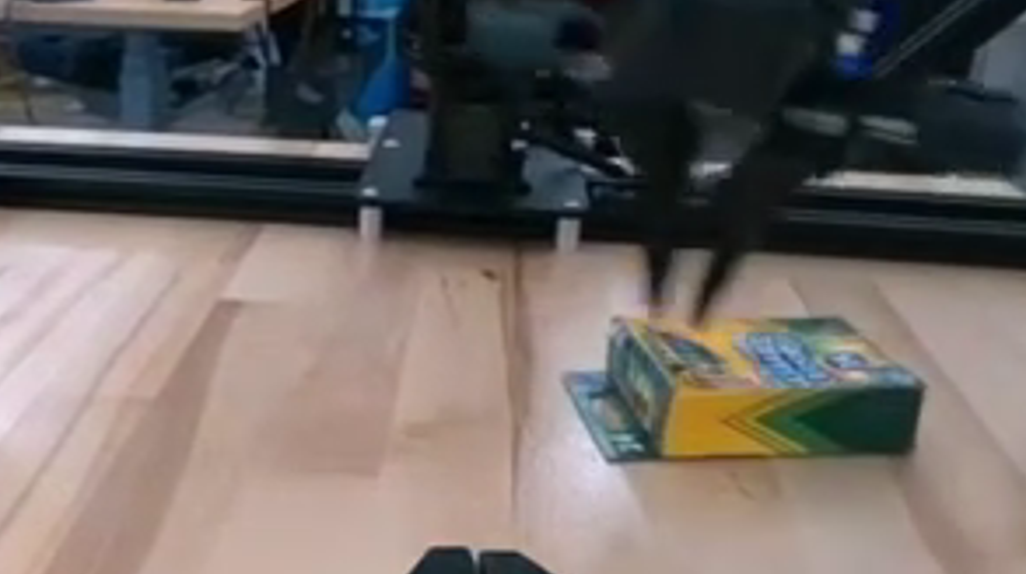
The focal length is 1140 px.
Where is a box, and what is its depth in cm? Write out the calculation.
Position in the image: (737, 386)
Endpoints: (569, 390), (922, 390)
Apparent size = 922 − 569 = 353 px
Actual size ≈ 13.0 cm
Depth = focal length × actual size ÷ apparent size = 1140 × 13.0 ÷ 353 = 42.0 cm
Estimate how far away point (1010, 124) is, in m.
0.333
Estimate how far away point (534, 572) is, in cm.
9.9
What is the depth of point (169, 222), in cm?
63.5
